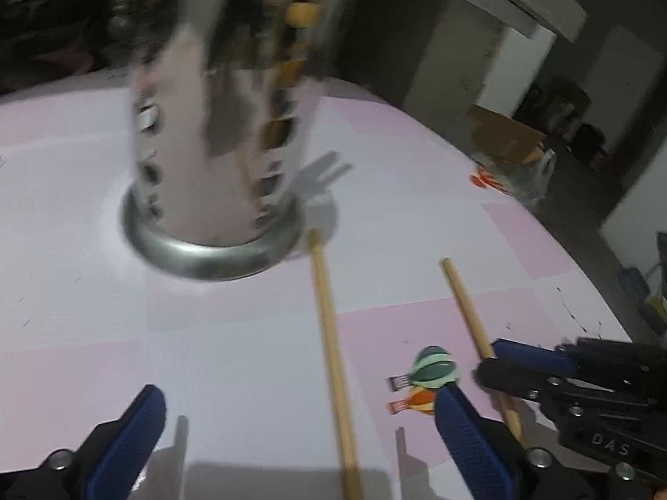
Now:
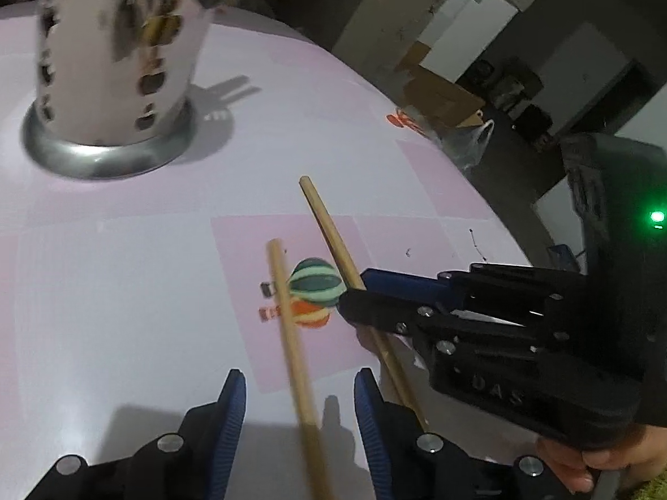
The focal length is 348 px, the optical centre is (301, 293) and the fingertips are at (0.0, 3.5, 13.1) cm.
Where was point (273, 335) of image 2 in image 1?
[403, 426]
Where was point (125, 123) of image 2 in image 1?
[241, 222]
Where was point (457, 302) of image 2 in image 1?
[571, 372]
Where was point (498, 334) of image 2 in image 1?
[609, 400]
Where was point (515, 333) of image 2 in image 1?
[620, 399]
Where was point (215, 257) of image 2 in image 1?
[345, 355]
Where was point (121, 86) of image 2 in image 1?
[235, 187]
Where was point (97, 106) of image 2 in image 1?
[210, 205]
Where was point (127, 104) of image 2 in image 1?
[242, 205]
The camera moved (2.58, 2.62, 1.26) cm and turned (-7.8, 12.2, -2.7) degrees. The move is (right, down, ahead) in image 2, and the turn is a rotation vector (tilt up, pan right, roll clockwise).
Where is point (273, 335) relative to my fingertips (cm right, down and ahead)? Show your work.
Same point in image 1: (403, 426)
Lens distortion: too large to triangulate
Depth ≈ 16.3 cm
Right of the camera = (x − centre x) × depth / focal length = (273 − 301) × 16.3 / 348 = -1.3 cm
Down from the camera = (y − centre y) × depth / focal length = (335 − 293) × 16.3 / 348 = 2.0 cm
From the fingertips = (right, down, depth) − fingertips = (-1.3, 2.0, 16.3) − (0.0, 3.5, 13.1) = (-1.3, -1.5, 3.2) cm
Between the fingers? no
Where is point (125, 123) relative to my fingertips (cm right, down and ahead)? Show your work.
Same point in image 1: (241, 222)
Lens distortion: too large to triangulate
Depth ≈ 14.5 cm
Right of the camera ≈ -8.9 cm
Down from the camera ≈ -8.7 cm
From the fingertips = (right, down, depth) − fingertips = (-8.9, -8.7, 14.5) − (0.0, 3.5, 13.1) = (-8.9, -12.2, 1.4) cm
Between the fingers? no
